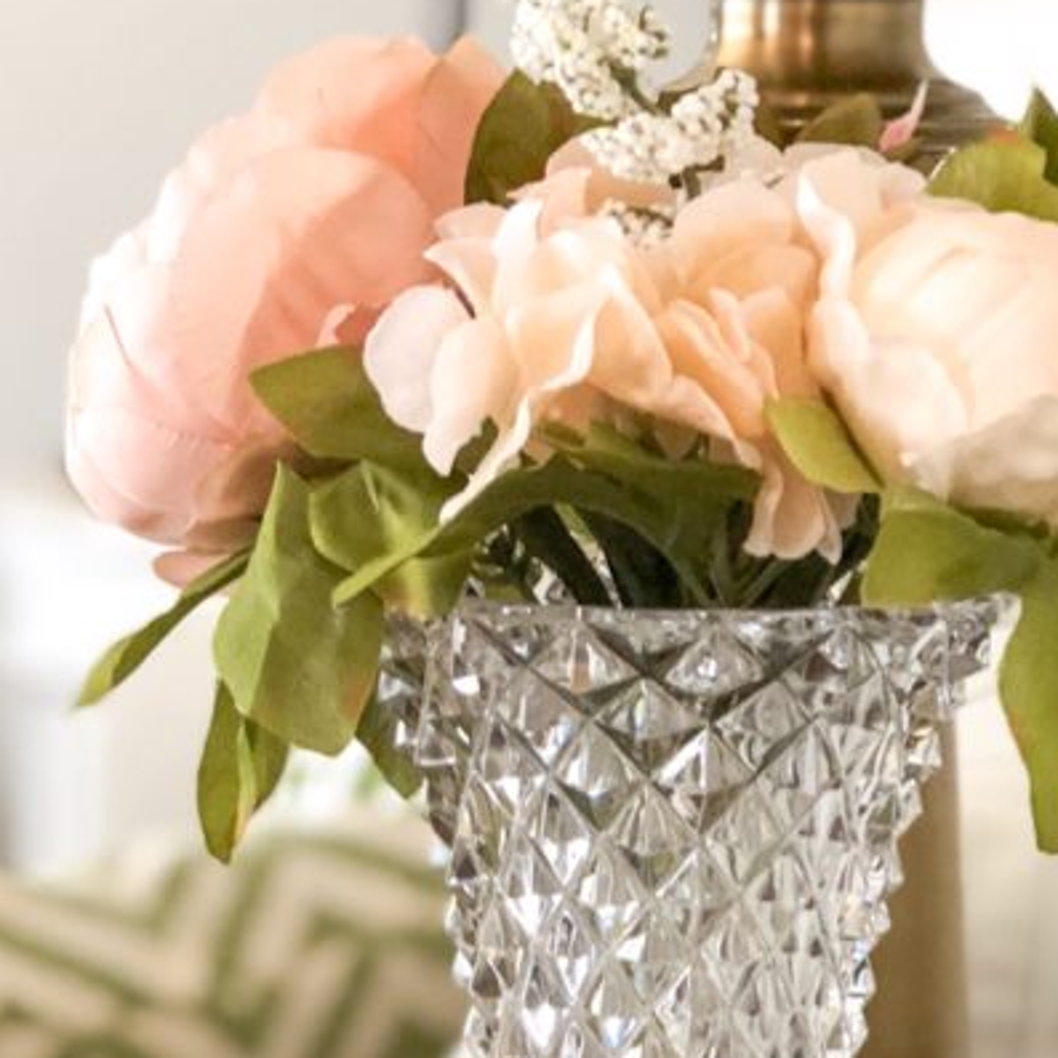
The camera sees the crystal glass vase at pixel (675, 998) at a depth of 105.6 centimeters.
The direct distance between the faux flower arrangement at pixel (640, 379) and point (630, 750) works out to 8.7 centimeters.
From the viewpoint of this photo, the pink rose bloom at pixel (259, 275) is 103.2 centimeters away.
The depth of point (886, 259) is 99.0 centimeters.
